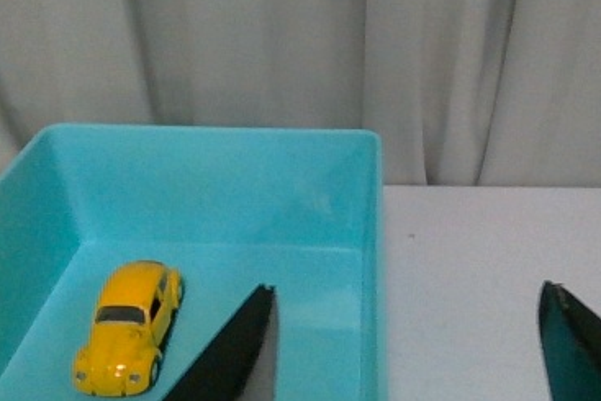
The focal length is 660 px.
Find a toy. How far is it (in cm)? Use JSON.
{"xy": [128, 326], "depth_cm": 39.3}
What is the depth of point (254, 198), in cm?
48.7
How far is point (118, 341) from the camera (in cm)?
38.5
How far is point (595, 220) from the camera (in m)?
0.541
